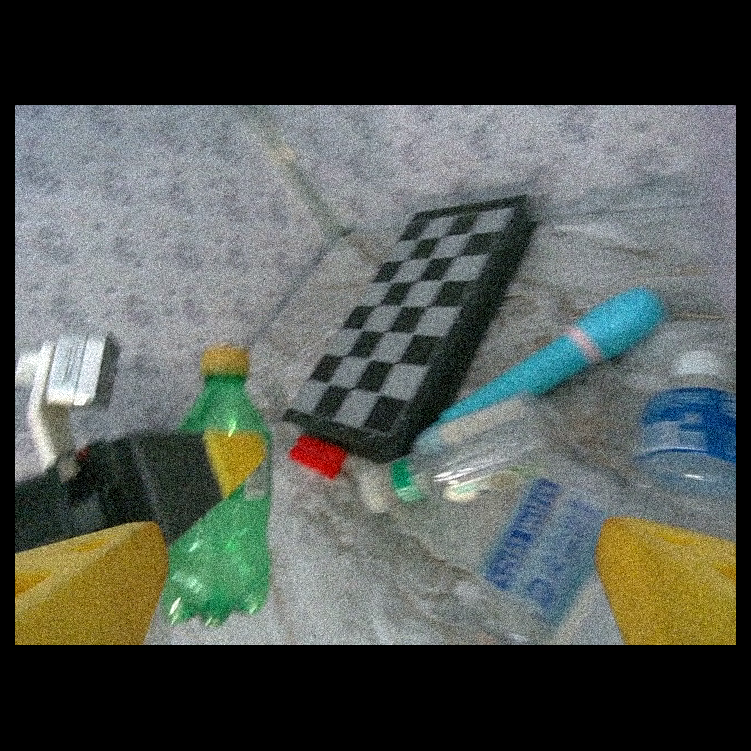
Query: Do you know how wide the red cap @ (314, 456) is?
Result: Just about 34 mm.
